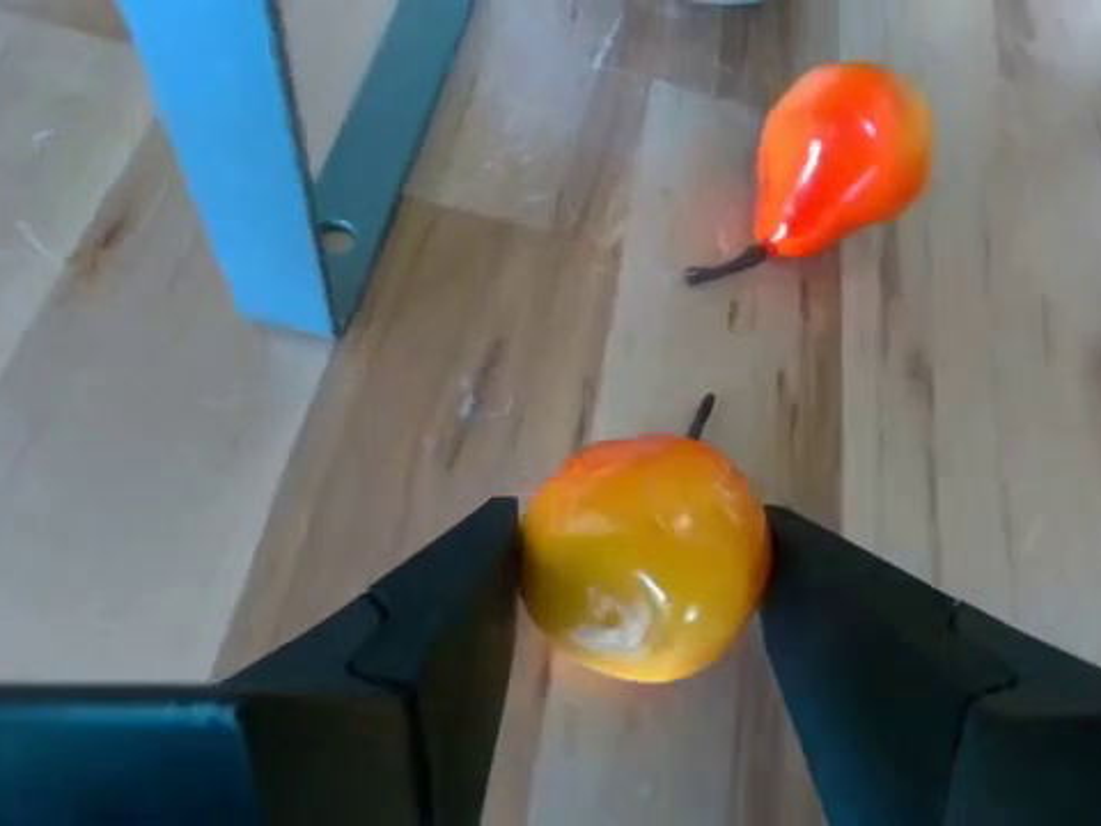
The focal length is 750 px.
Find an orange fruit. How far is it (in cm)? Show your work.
Location: (643, 519)
Edges: (524, 558), (769, 558)
Size in pixels = 769 - 524 = 245 px
Actual size ≈ 3.1 cm
Distance = focal length · actual size / size in pixels = 750 · 3.1 / 245 = 9.5 cm
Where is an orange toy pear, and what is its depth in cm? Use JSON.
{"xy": [847, 129], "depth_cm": 12.7}
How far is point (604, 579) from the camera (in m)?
0.088
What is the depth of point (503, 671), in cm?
9.1
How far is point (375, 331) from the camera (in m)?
0.122
